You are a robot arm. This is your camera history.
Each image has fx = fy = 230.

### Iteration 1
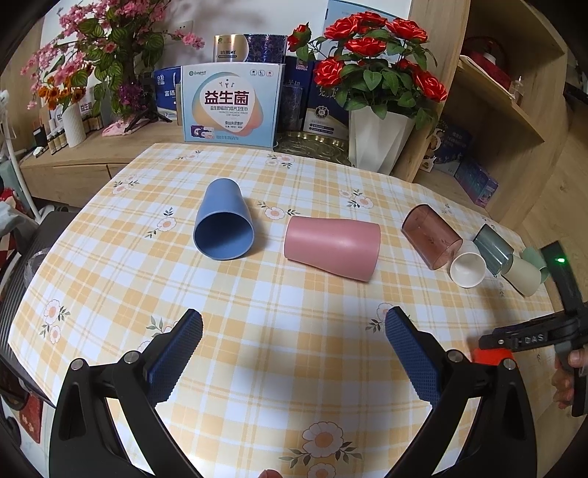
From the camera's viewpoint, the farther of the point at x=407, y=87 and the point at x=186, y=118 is the point at x=186, y=118.
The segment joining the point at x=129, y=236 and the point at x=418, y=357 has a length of 357 millimetres.
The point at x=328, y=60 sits 341 millimetres from the camera.
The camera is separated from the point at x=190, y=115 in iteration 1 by 508 millimetres.
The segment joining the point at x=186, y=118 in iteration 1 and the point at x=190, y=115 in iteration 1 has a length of 17 millimetres.

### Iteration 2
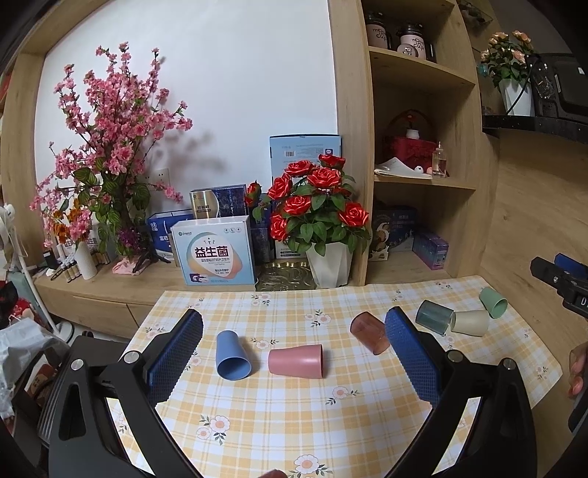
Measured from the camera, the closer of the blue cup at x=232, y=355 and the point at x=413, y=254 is the blue cup at x=232, y=355.
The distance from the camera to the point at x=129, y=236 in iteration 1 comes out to 271 millimetres.
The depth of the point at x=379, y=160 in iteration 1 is 499 millimetres.
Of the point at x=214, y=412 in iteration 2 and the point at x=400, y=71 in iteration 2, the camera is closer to the point at x=214, y=412 in iteration 2.
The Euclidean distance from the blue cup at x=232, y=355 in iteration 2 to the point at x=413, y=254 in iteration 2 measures 883 millimetres.
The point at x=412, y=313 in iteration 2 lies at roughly 561 millimetres from the camera.
